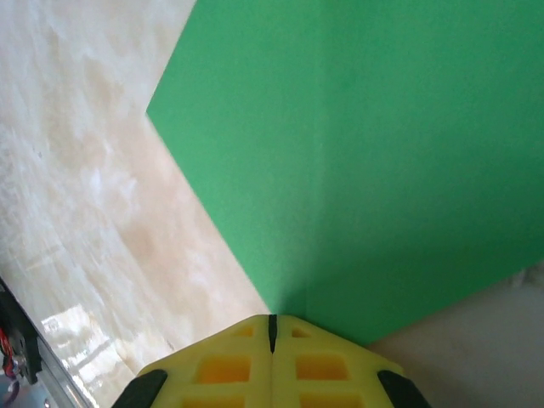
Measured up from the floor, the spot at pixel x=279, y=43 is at 0.0 cm.
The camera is 6.7 cm above the floor.
